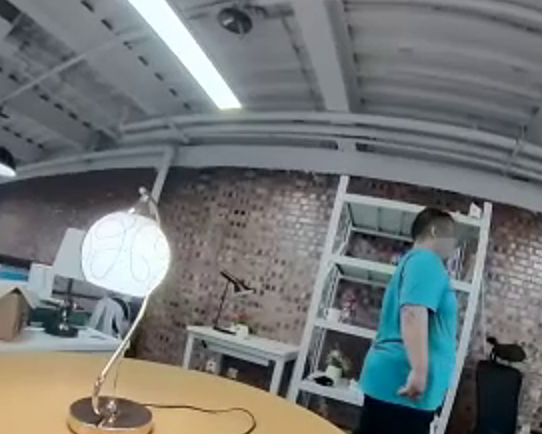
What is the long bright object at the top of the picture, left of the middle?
It is a ceiling light.
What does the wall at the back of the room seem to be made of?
Brick
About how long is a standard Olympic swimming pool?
50 metres
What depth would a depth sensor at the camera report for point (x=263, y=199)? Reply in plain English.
Looking through the camera, point (x=263, y=199) is about 3.04 meters away.
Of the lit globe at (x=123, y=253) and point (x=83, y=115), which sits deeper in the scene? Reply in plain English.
Of the lit globe at (x=123, y=253) and point (x=83, y=115), the more distant from the viewpoint is point (x=83, y=115).
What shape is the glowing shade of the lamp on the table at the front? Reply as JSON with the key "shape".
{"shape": "round"}
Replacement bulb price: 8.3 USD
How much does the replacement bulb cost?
8.3 USD
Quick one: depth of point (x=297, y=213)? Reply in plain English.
The depth of point (x=297, y=213) is 2.86 meters.
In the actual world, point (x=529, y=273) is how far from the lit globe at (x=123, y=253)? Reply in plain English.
The estimated distance from the lit globe at (x=123, y=253) to point (x=529, y=273) is 2.72 meters.
